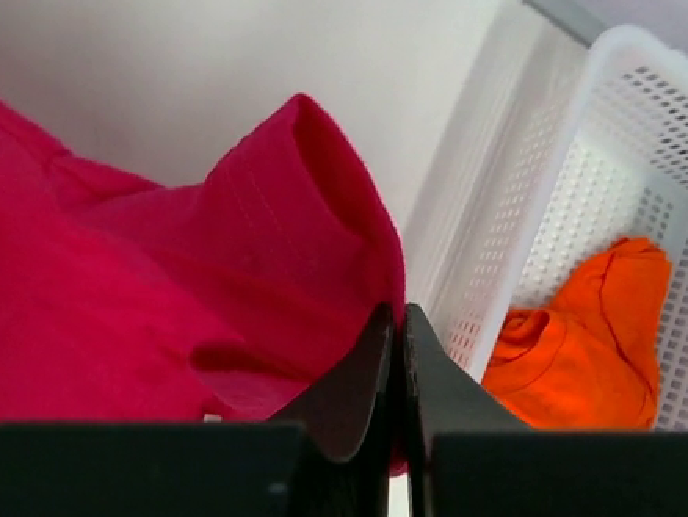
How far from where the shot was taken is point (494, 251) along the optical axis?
0.413m

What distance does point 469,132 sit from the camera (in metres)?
0.455

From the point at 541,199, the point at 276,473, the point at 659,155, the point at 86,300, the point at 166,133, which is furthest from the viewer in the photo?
the point at 659,155

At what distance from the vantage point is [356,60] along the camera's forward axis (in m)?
0.423

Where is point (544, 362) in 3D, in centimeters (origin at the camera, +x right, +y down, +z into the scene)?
(14.7, 7.6, 43.9)

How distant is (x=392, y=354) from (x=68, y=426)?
0.080 m

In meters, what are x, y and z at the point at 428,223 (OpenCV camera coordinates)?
(0.063, -0.026, 0.452)

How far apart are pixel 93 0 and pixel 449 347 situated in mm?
317

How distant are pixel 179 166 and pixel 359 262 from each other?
0.272 m

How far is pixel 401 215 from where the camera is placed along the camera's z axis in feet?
1.462

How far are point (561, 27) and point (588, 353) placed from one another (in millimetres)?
267

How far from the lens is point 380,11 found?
0.425 metres

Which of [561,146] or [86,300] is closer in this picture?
[86,300]

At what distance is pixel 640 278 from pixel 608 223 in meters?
0.054

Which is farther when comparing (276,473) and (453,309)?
(453,309)

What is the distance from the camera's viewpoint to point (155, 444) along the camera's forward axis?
0.112ft

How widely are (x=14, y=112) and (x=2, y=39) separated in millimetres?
48

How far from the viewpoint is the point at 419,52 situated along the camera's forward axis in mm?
437

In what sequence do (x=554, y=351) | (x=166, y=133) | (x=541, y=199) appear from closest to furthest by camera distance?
(x=541, y=199) < (x=166, y=133) < (x=554, y=351)

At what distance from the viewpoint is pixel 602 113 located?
17.84 inches

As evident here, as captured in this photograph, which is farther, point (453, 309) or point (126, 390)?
point (453, 309)

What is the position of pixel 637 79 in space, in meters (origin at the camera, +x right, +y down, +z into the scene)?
(0.204, -0.125, 0.403)

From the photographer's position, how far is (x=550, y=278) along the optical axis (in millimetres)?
489
